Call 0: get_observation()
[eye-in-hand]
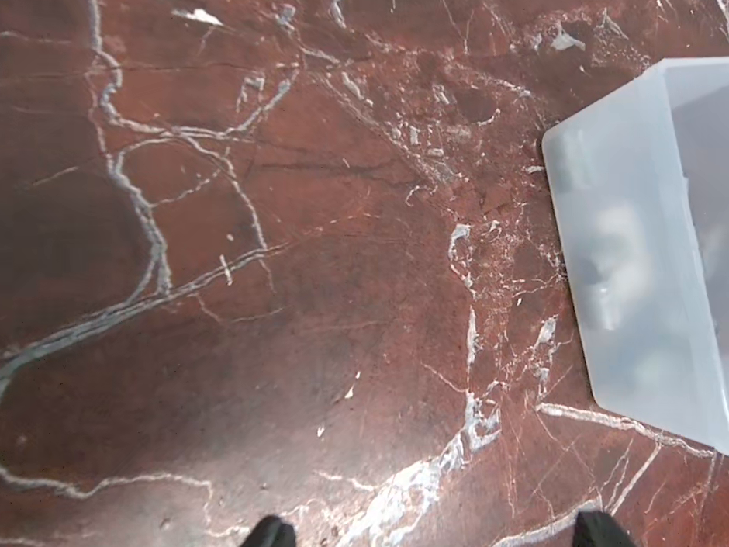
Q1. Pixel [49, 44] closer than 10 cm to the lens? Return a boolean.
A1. false

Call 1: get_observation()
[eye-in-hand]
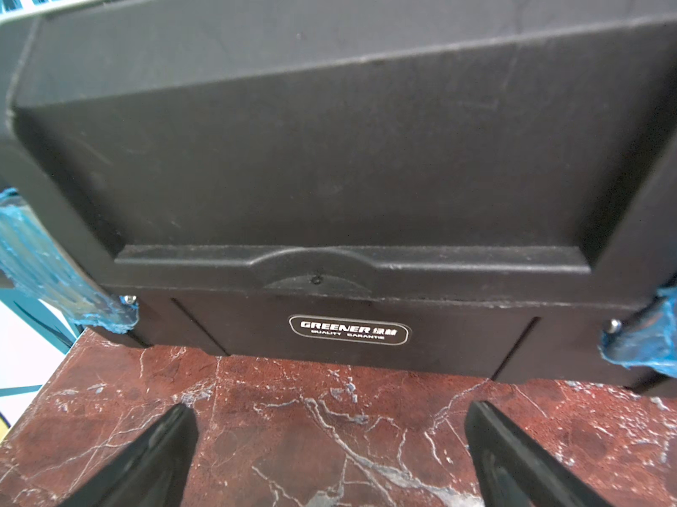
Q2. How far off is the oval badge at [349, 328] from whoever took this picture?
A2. approximately 14.3 cm

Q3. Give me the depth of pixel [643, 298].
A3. approximately 8.4 cm

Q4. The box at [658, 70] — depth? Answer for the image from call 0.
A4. approximately 17.5 cm

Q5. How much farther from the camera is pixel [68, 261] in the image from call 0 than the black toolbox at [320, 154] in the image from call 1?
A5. 8.2 cm

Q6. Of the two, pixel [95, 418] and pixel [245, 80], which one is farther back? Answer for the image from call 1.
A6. pixel [95, 418]

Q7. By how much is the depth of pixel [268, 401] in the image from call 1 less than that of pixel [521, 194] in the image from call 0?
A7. 5.6 cm

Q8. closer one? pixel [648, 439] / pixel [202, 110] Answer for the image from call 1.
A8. pixel [202, 110]

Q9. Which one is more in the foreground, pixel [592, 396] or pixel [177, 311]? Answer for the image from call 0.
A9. pixel [177, 311]

